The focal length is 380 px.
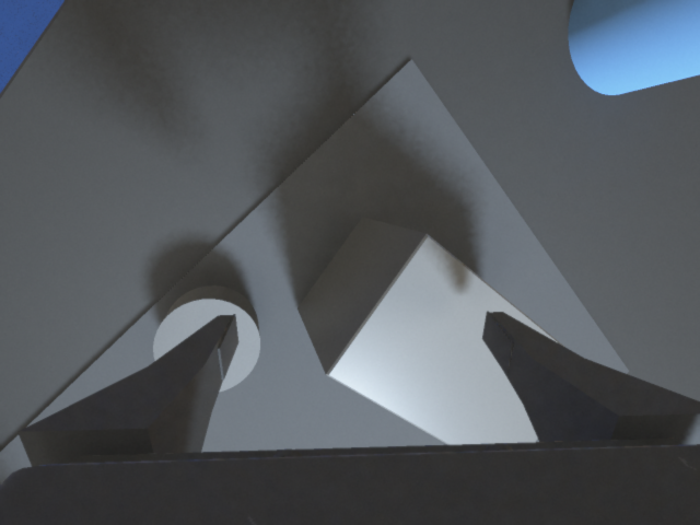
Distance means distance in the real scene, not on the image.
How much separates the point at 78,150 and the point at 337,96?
11.7 cm

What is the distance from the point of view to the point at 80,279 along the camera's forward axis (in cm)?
17.0

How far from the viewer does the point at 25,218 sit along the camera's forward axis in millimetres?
160

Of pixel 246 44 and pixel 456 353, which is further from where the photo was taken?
pixel 246 44

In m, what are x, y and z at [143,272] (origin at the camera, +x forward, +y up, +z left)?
(0.177, -0.005, 0.096)

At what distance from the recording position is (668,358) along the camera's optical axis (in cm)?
28.4

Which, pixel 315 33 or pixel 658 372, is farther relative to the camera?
pixel 658 372

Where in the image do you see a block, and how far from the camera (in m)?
(416, 335), 0.133 m

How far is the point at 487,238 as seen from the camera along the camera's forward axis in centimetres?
22.0

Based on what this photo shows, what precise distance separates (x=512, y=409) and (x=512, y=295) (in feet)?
0.315

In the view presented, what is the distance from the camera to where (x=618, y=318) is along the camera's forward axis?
0.263m

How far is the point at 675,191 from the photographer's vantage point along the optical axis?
10.02 inches

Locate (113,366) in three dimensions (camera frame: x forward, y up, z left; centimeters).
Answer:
(17.9, -4.9, 11.2)

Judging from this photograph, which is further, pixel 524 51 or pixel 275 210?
pixel 524 51

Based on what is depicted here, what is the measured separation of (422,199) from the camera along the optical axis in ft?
0.670

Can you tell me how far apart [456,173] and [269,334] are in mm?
132

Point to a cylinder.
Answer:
(202, 311)

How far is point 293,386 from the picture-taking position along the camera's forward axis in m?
0.205

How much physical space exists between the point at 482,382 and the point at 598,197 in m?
0.166
